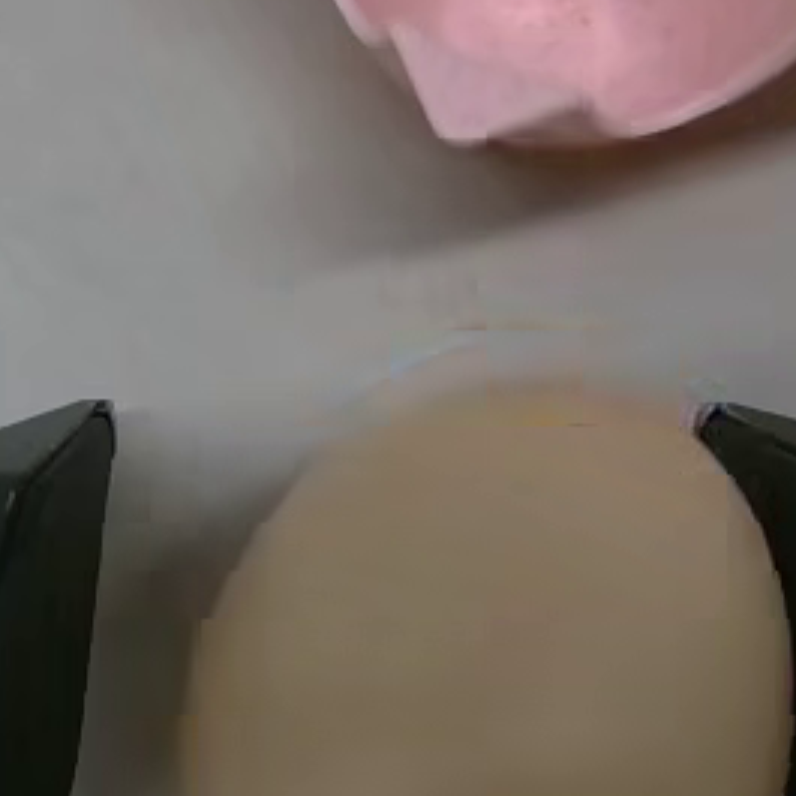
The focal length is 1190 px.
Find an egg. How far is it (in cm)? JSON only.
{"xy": [485, 722], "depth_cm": 7.4}
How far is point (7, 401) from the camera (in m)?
0.10
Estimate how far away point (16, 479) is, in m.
0.08
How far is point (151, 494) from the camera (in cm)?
10.1
